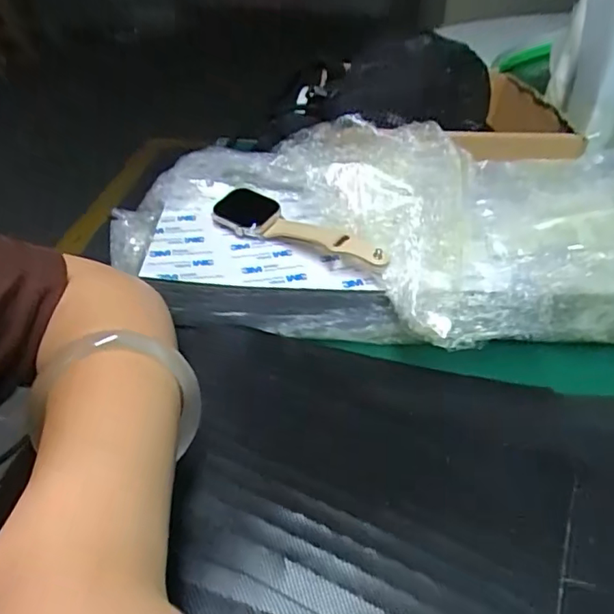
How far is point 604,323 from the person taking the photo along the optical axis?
33.3 centimetres

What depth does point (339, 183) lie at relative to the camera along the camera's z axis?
368 millimetres

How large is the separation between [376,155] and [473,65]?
0.129 m

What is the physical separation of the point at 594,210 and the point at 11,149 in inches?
23.62

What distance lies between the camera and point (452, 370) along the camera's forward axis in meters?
0.324

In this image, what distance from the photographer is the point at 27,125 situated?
59.7cm

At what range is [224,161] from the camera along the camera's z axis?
406 millimetres

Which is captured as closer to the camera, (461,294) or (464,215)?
(461,294)

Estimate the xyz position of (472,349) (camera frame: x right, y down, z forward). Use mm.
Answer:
(101, 26, 334)

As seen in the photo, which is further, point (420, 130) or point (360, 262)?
point (420, 130)

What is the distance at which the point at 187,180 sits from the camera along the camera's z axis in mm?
388

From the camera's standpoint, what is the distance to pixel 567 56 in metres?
0.528

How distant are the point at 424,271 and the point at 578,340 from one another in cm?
11.2

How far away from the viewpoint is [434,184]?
1.151ft

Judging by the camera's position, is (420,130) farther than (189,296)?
Yes

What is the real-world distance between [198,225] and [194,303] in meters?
0.068

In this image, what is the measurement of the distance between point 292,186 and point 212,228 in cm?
6.6

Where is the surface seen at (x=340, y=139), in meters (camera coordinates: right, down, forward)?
(0.024, -0.124, 0.403)

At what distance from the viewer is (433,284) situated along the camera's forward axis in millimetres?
317

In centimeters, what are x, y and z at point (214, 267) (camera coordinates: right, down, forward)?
(-5.6, -2.4, 33.3)

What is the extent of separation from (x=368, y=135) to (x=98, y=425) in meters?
0.280
